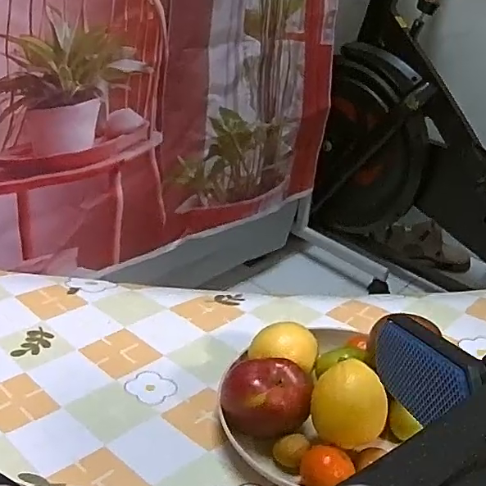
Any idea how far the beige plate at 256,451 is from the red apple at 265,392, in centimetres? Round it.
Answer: 5 cm
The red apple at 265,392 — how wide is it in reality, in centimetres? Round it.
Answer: 6 cm
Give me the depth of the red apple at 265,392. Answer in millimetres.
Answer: 409 mm
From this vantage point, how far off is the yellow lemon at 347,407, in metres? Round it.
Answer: 0.38 m
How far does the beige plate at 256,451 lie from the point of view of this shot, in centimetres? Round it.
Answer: 42 cm
